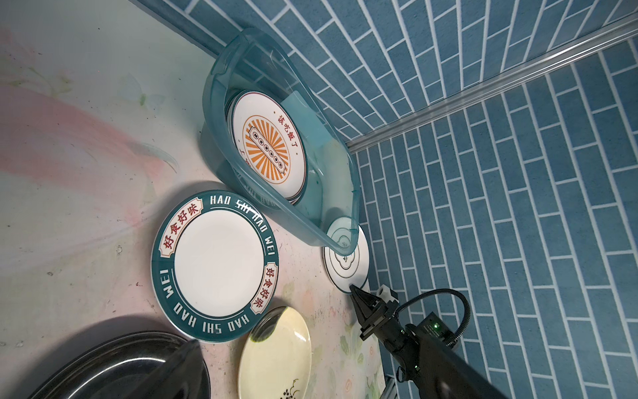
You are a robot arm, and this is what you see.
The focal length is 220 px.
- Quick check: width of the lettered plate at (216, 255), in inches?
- 7.0 in
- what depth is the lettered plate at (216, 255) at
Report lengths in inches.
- 11.9 in
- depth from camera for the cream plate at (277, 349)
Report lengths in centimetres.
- 35.4 cm
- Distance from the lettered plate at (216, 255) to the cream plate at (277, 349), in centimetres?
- 17.4 cm
